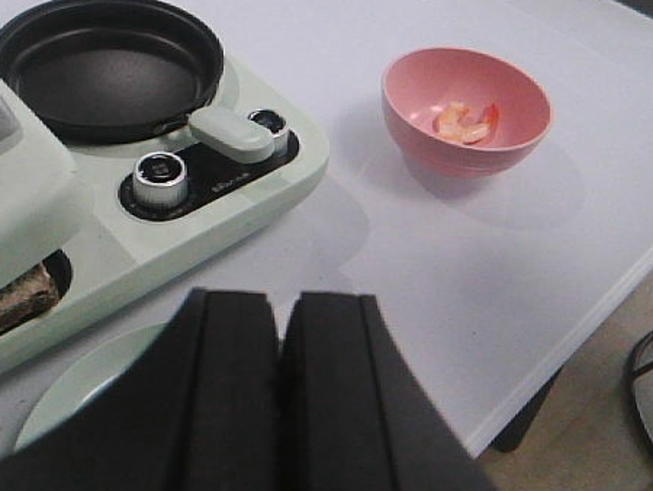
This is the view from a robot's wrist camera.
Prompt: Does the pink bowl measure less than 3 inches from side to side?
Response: no

